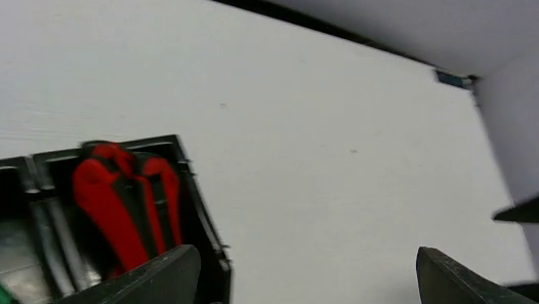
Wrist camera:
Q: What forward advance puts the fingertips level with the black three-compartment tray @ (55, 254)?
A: 7.9 cm
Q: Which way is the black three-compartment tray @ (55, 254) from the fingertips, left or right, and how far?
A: left 19.1 cm
